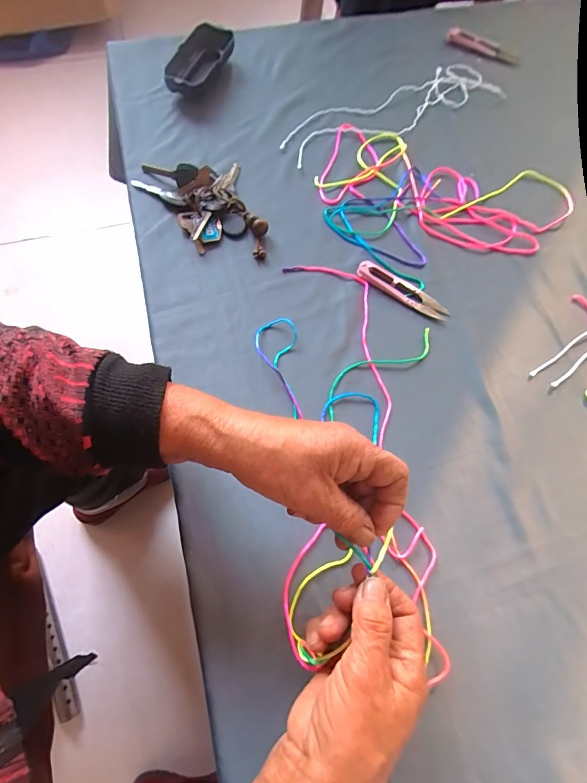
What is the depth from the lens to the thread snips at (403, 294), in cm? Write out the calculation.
Edges: (359, 264), (447, 318)
Physical size across the view ~ 10.8 cm
Size in pixels = sqrt((447 - 359)**2 + (318 - 264)**2) = 103 px
Focal length ~ 400 px
Distance from the camera = focal length * physical size / size in pixels = 400 * 10.8 / 103 = 41.9 cm
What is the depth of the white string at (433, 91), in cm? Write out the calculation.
Edges: (281, 151), (482, 75)
Physical size across the view ~ 26.7 cm
Size in pixels = sqrt((482 - 281)**2 + (151 - 75)**2) = 215 px
Distance from the camera = focal length * physical size / size in pixels = 400 * 26.7 / 215 = 49.7 cm
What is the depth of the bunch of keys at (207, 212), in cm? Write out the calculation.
Edges: (130, 181), (265, 259)
Physical size across the view ~ 16.9 cm
Size in pixels = sqrt((265 - 130)**2 + (259 - 181)**2) = 156 px
Distance from the camera = focal length * physical size / size in pixels = 400 * 16.9 / 156 = 43.3 cm
